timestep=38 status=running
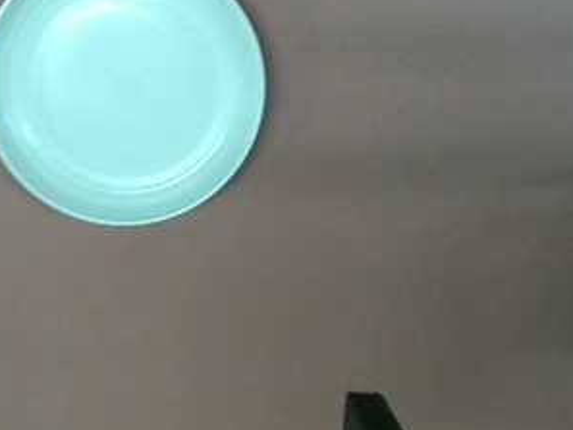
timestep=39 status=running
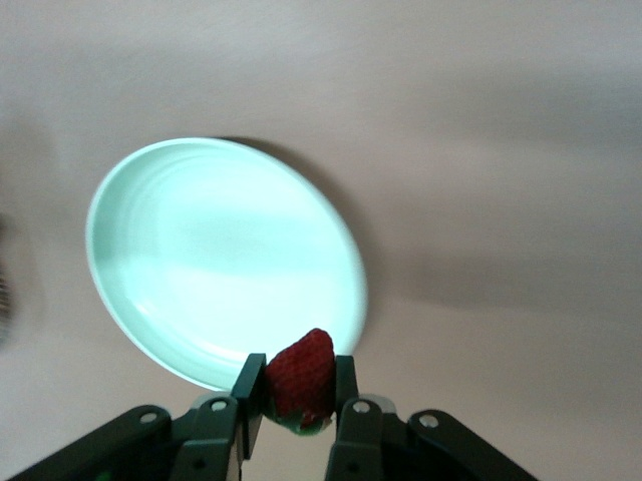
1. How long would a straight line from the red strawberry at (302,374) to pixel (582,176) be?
18.6 cm
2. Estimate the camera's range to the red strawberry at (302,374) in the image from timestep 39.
14.0 cm
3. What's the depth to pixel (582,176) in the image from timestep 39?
21.2 cm
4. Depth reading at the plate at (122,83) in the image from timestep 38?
52.4 cm
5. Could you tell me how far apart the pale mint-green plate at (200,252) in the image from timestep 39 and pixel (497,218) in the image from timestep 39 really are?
20.0 cm
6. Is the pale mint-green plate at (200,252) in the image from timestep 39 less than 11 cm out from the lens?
no
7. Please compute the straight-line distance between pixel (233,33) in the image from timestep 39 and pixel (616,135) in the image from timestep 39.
21.4 cm
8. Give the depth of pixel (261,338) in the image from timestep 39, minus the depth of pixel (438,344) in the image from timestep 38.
-33.0 cm
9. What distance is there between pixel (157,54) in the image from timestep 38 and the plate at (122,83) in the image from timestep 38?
3.3 cm
